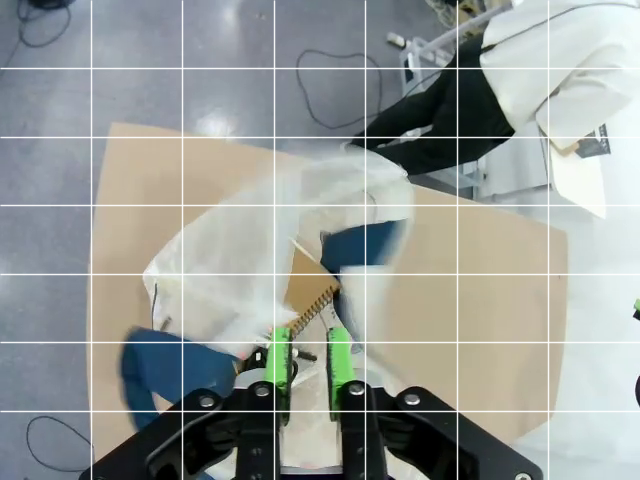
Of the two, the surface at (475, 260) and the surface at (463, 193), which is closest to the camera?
the surface at (475, 260)
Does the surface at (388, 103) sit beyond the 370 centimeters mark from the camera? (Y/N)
N
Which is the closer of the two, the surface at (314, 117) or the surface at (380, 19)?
the surface at (314, 117)
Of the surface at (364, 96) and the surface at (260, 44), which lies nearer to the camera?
the surface at (260, 44)
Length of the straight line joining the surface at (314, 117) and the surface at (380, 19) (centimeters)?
95 centimeters
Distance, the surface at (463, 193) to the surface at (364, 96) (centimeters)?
81 centimeters
